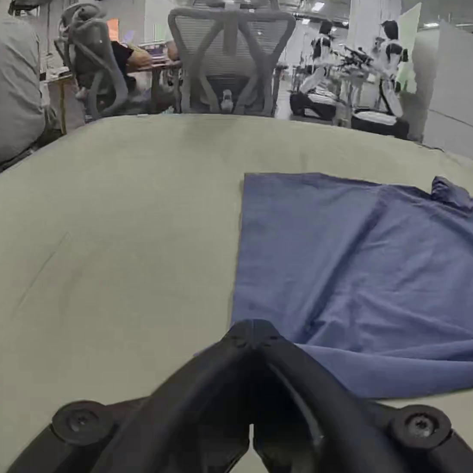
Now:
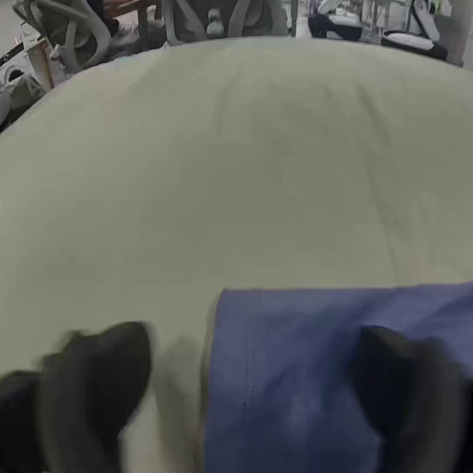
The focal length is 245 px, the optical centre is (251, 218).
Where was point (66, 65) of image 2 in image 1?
[88, 108]
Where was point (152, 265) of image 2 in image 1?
[202, 210]
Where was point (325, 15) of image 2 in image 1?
[305, 94]
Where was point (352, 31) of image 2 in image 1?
[327, 109]
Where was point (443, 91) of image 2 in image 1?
[365, 156]
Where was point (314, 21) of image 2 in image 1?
[295, 98]
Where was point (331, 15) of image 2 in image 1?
[311, 94]
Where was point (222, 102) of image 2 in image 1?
[226, 158]
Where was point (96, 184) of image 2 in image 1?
[162, 184]
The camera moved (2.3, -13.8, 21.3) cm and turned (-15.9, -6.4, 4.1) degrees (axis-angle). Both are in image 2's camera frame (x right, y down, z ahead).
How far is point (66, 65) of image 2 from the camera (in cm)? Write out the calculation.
In image 1: (88, 108)
Lens distortion: too large to triangulate
Depth by eye ≈ 83.3 cm
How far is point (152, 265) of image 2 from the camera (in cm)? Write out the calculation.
In image 1: (202, 210)
Lens distortion: too large to triangulate
Depth by eye ≈ 14.2 cm
